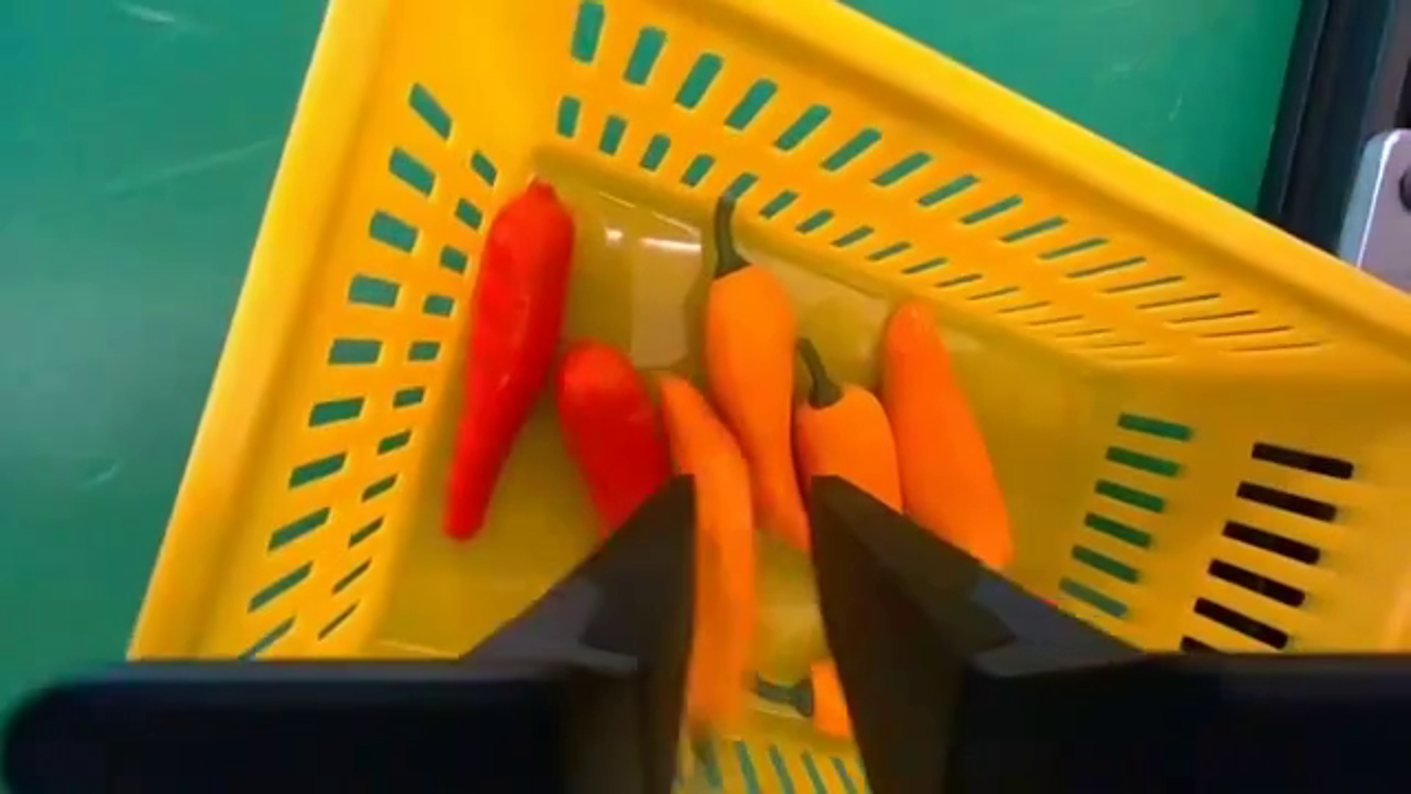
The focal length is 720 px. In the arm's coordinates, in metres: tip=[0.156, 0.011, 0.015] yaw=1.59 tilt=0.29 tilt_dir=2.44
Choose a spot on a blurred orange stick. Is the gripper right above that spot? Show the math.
Blurred orange stick: at (719, 552)
Where the gripper would land: (763, 507)
Offset right in the image ≈ -0.007 m
Offset up in the image ≈ -0.006 m
Image right, in the arm's axes = (cos(yaw), sin(yaw)) = (cos(1.59), sin(1.59)) = (-0.019, 1.000)
Image up, in the arm's axes = (-sin(yaw), cos(yaw)) = (-1.000, -0.019)
Move = offset right × image right + offset up × image up = -0.007 × (-0.019, 1.000) + (-0.006) × (-1.000, -0.019) = (0.006, -0.007) m
Goal = tip + move = (0.156, 0.011) + (0.006, -0.007) = (0.162, 0.004) m
Length of the move = √(0.006² + (-0.007)²) = 0.009 m
Lined up (within 0.02 m)? 0.009 < 0.02, so yes
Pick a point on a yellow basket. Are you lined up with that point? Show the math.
Yellow basket: at (627, 195)
Where the gripper would land: (763, 507)
Offset right in the image ≈ -0.019 m
Offset up in the image ≈ 0.049 m
Image right, in the arm's axes = (cos(yaw), sin(yaw)) = (cos(1.59), sin(1.59)) = (-0.019, 1.000)
Image up, in the arm's axes = (-sin(yaw), cos(yaw)) = (-1.000, -0.019)
Move = offset right × image right + offset up × image up = -0.019 × (-0.019, 1.000) + 0.049 × (-1.000, -0.019) = (-0.049, -0.020) m
Goal = tip + move = (0.156, 0.011) + (-0.049, -0.020) = (0.107, -0.009) m
Length of the move = √((-0.049)² + (-0.020)²) = 0.053 m
Lined up (within 0.02 m)? 0.053 ≥ 0.02, so no
